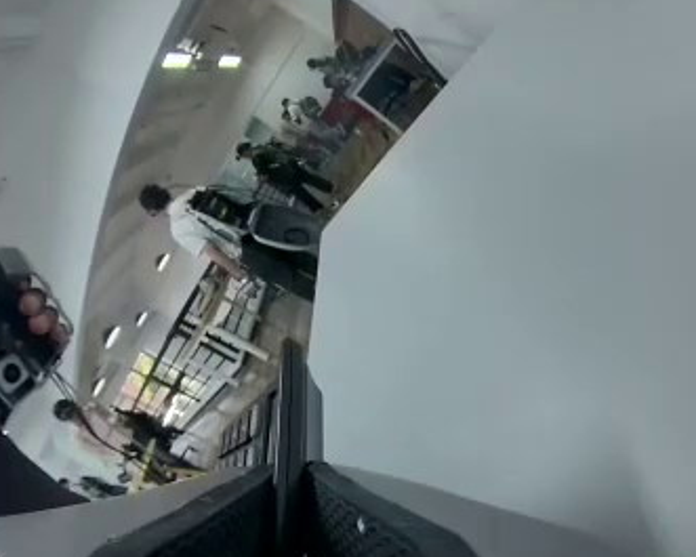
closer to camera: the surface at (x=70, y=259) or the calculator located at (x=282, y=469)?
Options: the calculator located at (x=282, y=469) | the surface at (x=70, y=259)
the calculator located at (x=282, y=469)
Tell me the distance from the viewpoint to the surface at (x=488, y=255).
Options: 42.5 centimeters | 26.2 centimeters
26.2 centimeters
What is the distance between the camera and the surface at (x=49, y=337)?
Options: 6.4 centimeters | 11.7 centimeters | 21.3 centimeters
21.3 centimeters
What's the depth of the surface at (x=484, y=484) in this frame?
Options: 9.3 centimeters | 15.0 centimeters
15.0 centimeters
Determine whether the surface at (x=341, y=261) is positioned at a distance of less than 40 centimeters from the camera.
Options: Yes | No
No
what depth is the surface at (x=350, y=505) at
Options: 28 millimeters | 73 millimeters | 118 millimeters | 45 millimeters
73 millimeters
